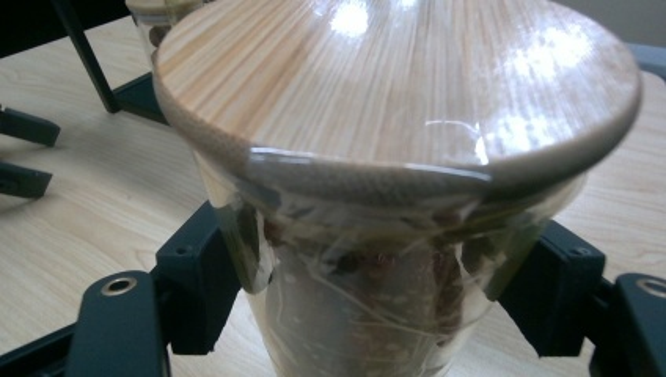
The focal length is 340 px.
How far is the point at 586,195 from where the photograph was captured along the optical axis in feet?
0.87

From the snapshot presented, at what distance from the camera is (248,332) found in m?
0.19

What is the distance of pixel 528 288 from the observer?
7.7cm

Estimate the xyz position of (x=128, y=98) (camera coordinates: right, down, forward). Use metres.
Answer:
(-0.211, -0.093, 0.351)

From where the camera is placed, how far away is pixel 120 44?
500mm

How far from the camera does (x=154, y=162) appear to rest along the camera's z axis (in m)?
0.29

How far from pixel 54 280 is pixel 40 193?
0.280 feet

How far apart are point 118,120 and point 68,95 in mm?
98

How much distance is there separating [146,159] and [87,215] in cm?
7.0

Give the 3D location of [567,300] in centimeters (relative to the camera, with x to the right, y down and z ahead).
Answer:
(4.7, 2.3, 6.8)

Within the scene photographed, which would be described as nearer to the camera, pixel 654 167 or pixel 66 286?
pixel 66 286

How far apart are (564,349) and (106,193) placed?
0.985 feet

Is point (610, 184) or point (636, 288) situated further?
point (610, 184)

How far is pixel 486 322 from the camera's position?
0.19 metres

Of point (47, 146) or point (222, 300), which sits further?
point (47, 146)

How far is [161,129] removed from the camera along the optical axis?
1.096ft

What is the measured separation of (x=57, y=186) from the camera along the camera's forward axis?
0.27m
